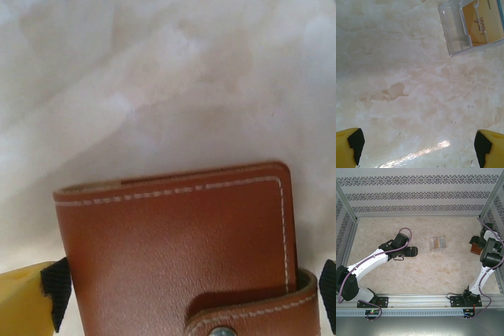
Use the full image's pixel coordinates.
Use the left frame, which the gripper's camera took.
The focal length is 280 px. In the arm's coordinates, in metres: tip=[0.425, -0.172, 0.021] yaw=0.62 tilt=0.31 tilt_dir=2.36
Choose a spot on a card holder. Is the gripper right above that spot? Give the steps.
Card holder: pixel (178, 258)
Spot straight below the gripper: (194, 274)
Error right in the picture ≈ -0.005 m
Error up in the picture ≈ 0.008 m
Picture right, in the arm's axes = (cos(yaw), sin(yaw)) = (cos(0.62), sin(0.62)) = (0.814, 0.581)
Picture up, in the arm's axes = (-sin(yaw), cos(yaw)) = (-0.581, 0.814)
Move = error right * picture right + error up * picture up = -0.005 * (0.814, 0.581) + 0.008 * (-0.581, 0.814) = (-0.009, 0.004) m
New position = tip + move = (0.425, -0.172) + (-0.009, 0.004) = (0.416, -0.168) m
Length of the move = sqrt((-0.009)^2 + 0.004^2) = 0.010 m
Lined up (within 0.02 m)? 0.010 < 0.02, so yes
